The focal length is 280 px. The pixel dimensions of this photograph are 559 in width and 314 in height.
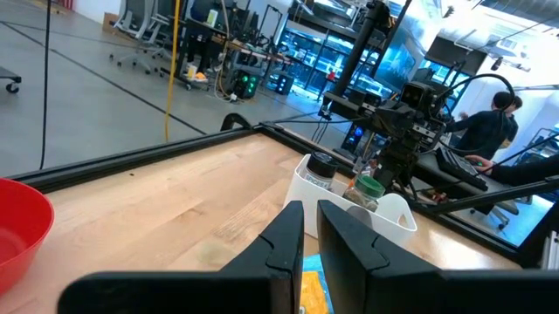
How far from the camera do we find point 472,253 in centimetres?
61.4

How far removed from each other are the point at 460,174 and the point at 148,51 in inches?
194.42

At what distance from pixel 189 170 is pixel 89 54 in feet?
15.229

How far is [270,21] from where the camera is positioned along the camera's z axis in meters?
4.900

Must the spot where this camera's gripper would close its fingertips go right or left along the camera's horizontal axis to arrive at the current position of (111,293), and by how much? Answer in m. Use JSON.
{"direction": "left", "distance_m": 0.032}

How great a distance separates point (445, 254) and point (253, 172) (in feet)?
1.348

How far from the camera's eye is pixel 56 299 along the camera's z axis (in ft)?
0.696

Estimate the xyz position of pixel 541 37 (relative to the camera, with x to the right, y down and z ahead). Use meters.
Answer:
(3.661, -1.741, 3.966)

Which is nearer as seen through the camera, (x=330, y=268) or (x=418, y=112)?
(x=330, y=268)

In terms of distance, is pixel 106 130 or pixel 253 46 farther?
pixel 253 46

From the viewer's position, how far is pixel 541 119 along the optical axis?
424.8 centimetres

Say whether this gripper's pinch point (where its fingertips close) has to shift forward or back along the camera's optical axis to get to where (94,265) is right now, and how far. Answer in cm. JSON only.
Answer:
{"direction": "forward", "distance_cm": 14.0}

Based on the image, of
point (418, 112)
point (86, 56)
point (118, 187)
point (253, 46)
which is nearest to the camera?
point (118, 187)

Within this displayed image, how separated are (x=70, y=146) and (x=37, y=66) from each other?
5.540 ft

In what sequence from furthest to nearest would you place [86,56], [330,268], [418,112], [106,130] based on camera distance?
[86,56] > [106,130] > [418,112] > [330,268]

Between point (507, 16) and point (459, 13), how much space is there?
591 mm

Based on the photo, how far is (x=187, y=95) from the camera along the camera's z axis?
4.023 m

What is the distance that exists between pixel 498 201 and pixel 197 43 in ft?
15.535

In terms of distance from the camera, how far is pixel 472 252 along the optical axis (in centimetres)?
61.9

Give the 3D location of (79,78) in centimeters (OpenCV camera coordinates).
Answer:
(-220.9, -90.0, 306.6)

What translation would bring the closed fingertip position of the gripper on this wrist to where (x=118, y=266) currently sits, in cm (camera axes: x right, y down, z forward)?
(-16.0, 7.9, 14.8)

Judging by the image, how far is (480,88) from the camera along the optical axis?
445.8 cm

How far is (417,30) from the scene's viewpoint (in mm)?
1182

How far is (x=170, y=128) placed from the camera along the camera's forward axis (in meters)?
2.821

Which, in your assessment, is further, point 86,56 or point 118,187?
point 86,56

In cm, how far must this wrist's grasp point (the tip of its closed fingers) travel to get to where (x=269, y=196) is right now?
38.8

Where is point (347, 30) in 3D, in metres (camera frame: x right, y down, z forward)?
(1.068, -2.113, 4.602)
